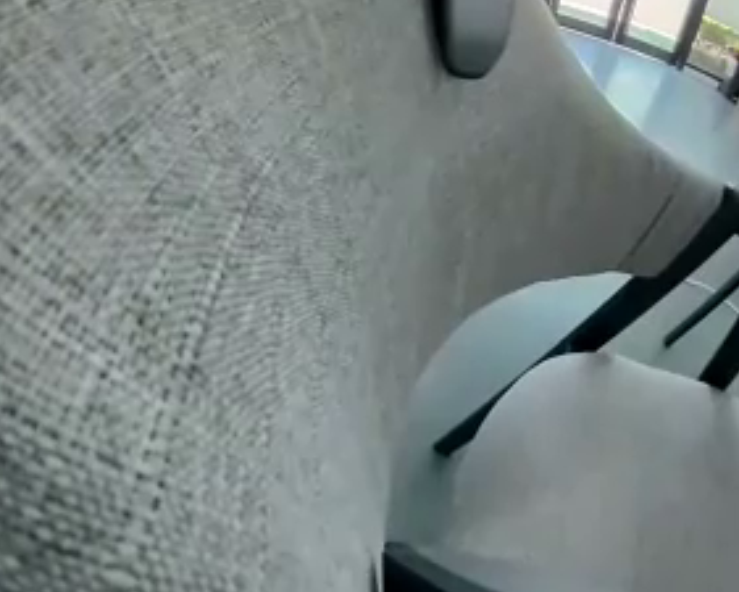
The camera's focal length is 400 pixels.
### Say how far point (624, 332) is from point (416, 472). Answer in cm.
70

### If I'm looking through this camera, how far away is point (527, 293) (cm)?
106

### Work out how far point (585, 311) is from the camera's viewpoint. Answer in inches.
40

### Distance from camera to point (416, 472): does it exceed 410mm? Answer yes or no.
yes

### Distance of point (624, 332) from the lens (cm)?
99

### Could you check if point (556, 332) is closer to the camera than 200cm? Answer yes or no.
yes

